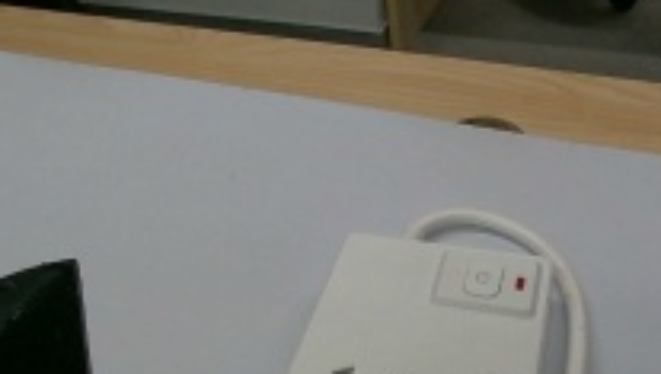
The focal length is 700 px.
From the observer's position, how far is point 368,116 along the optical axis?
0.406m

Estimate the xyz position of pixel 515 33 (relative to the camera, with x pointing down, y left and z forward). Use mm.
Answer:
(-373, -453, 1726)

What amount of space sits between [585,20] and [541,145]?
4.971 ft

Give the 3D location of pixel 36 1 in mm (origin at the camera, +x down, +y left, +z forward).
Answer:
(-390, 621, 1500)

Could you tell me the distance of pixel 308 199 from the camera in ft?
1.167

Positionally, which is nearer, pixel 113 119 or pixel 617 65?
pixel 113 119

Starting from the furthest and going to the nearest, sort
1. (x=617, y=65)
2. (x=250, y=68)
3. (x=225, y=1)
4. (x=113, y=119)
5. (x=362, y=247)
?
(x=225, y=1)
(x=617, y=65)
(x=250, y=68)
(x=113, y=119)
(x=362, y=247)

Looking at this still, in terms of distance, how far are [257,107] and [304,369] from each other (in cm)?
22.0

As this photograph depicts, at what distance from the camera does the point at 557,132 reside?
1.326 ft

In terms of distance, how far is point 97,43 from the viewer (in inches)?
22.45

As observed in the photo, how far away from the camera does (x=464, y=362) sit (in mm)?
238

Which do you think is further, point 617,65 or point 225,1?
point 225,1

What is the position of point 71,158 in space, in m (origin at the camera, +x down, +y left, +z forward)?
(-0.017, 0.153, 0.414)

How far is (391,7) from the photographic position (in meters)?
1.582

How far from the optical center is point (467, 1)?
1.884 meters

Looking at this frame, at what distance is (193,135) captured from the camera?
0.414m

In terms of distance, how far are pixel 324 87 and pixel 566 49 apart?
131.8cm

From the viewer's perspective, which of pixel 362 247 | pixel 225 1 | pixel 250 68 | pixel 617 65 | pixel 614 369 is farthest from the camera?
pixel 225 1

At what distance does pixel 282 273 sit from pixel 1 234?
161 mm

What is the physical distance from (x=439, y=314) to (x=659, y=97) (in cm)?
24.8

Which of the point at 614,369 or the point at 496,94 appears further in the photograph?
the point at 496,94

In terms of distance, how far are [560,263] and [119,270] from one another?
204 mm

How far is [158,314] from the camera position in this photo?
307 millimetres
